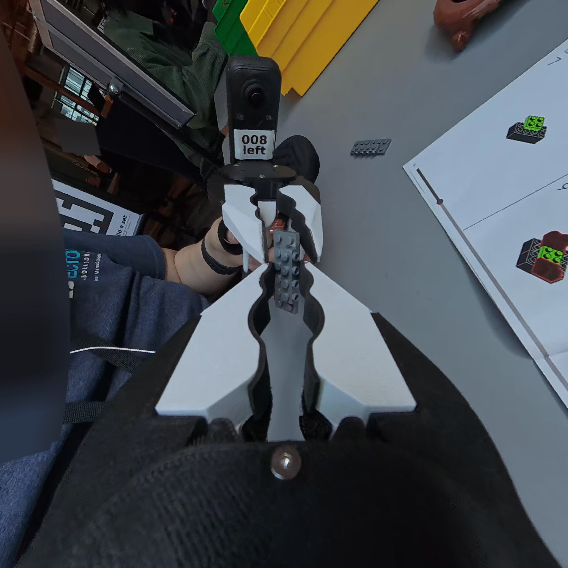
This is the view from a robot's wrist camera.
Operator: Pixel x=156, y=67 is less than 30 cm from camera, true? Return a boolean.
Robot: False
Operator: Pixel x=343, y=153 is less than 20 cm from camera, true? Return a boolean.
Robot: False
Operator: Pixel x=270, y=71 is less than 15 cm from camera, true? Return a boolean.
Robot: False
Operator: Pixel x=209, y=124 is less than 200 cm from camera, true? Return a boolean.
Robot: True
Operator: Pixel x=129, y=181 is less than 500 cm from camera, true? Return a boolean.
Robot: True
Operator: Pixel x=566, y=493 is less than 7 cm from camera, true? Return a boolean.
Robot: False
